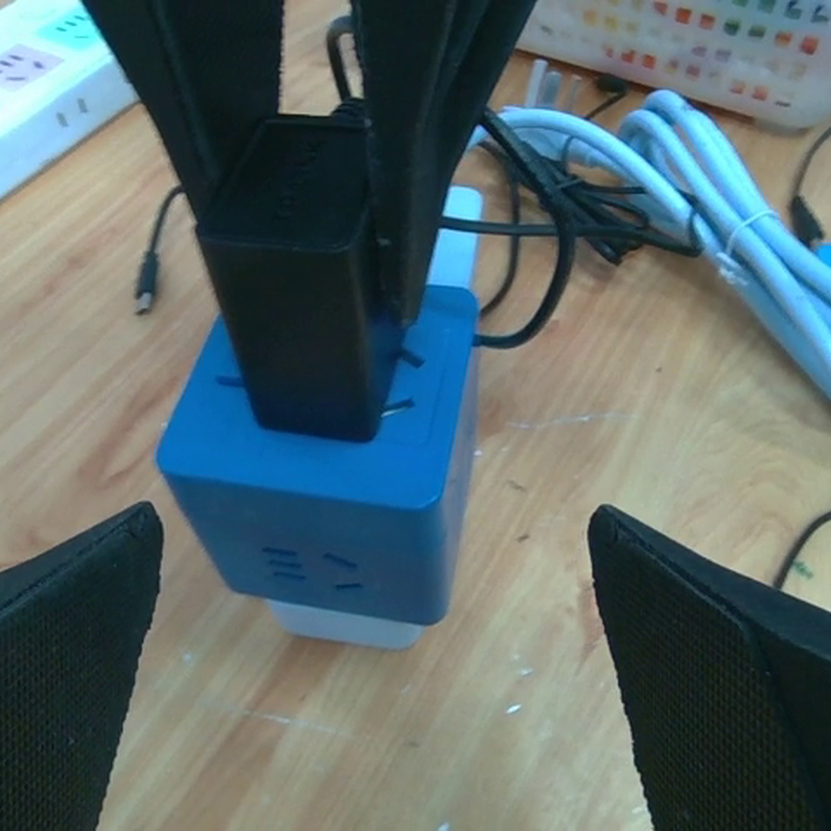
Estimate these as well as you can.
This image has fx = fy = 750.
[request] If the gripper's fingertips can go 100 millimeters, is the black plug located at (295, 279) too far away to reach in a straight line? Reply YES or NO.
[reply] NO
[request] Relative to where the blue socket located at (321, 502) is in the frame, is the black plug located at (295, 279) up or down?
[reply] Up
